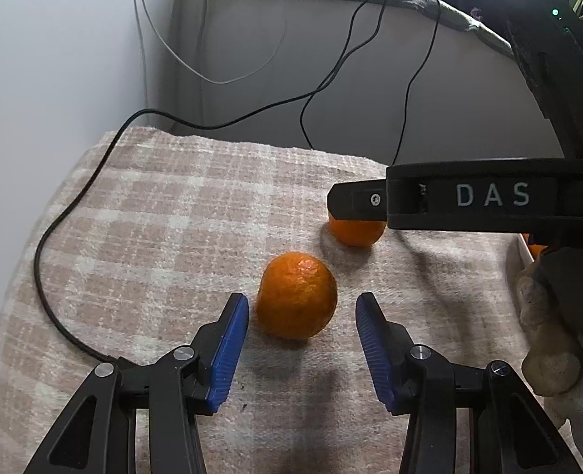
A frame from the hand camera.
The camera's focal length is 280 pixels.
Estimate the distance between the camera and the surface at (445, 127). ~18.5 in
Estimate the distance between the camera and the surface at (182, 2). ~11.5 in
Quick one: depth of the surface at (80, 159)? ~7.1 in
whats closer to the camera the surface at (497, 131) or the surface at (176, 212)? the surface at (176, 212)
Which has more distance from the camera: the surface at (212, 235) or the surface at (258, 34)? the surface at (258, 34)
